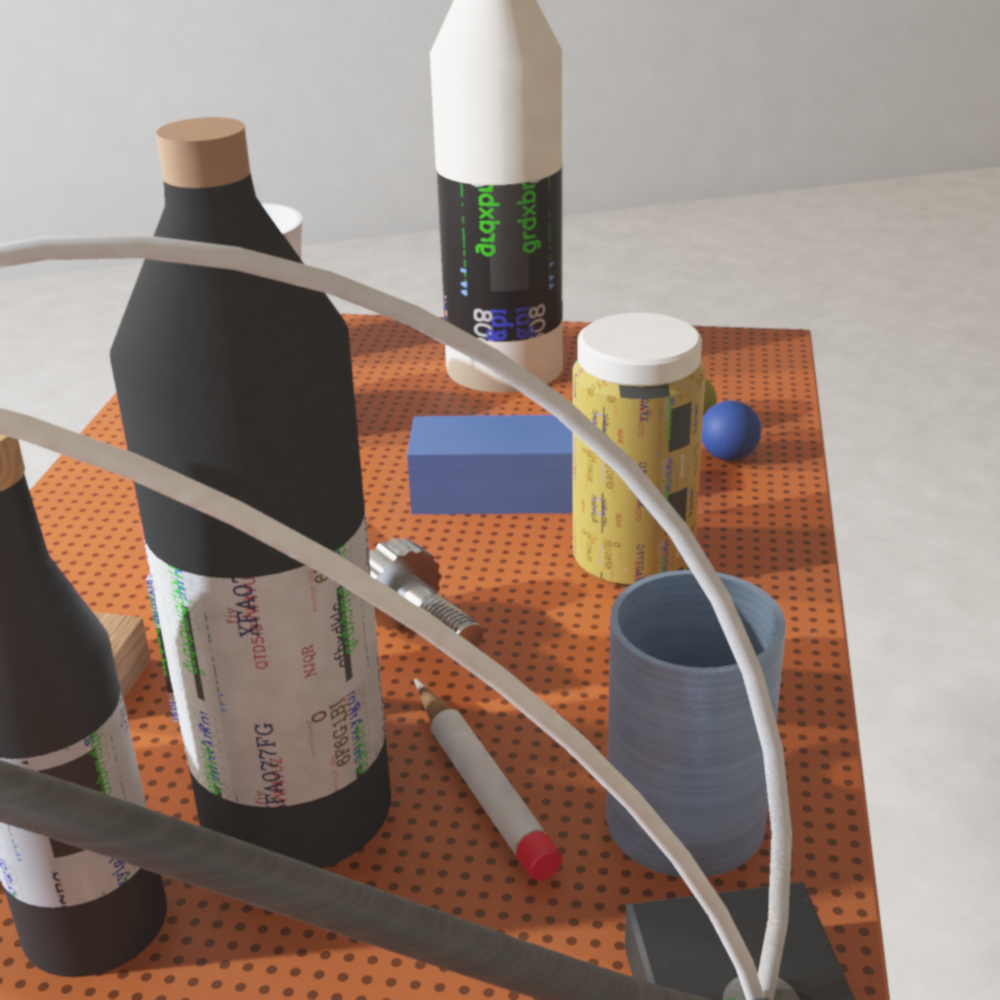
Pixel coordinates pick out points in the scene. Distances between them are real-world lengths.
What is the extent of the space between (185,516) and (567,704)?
255mm

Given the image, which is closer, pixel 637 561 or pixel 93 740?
pixel 93 740

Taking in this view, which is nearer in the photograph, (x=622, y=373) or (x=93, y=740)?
(x=93, y=740)

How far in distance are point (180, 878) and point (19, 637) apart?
0.191 metres

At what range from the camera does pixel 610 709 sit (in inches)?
22.27

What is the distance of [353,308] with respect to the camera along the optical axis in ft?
9.727

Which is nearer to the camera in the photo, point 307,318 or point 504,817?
point 307,318

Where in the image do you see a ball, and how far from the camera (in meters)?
(731,430), 0.858 meters

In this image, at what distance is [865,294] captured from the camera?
9.693ft

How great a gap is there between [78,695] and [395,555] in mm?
253

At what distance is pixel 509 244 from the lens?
0.923 m

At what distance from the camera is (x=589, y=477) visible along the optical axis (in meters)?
0.733

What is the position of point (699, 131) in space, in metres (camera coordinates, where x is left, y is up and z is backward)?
(-0.511, 0.944, -3.438)

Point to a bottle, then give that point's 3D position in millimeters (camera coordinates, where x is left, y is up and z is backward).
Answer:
(290, 454), at (75, 16, -483)

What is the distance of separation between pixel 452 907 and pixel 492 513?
0.316m

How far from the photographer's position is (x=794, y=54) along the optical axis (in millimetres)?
3401

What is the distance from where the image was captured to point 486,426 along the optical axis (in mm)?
843

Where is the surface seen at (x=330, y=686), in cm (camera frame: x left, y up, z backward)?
(6.8, -7.5, -54.1)

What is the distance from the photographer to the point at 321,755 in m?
0.554
